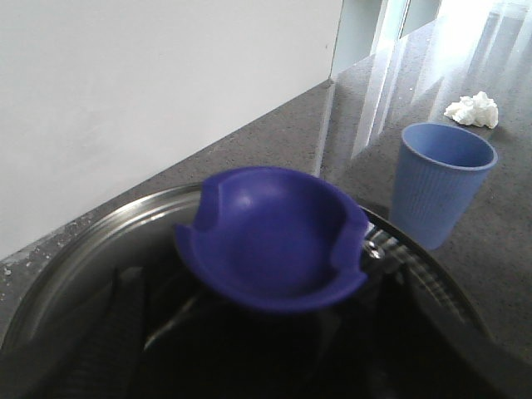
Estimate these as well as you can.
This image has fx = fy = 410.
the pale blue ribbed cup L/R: Right.
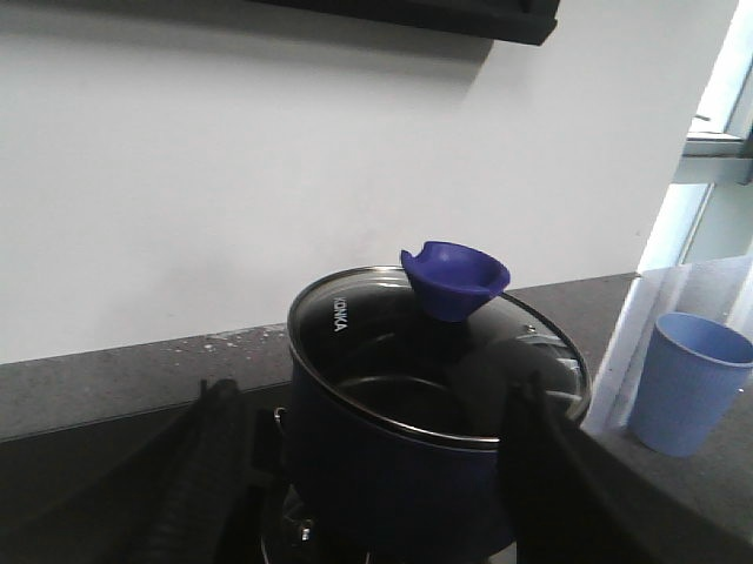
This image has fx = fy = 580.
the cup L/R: Right.
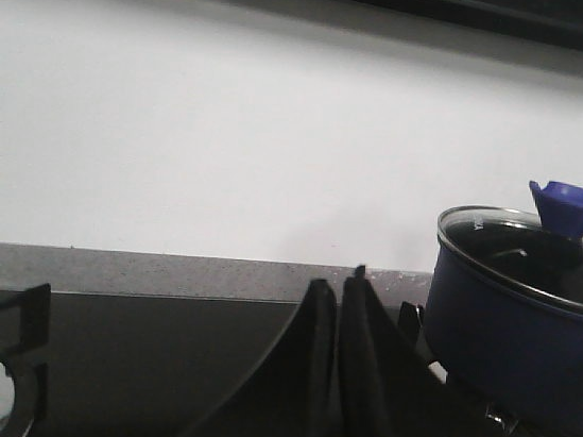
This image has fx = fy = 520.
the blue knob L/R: Right.
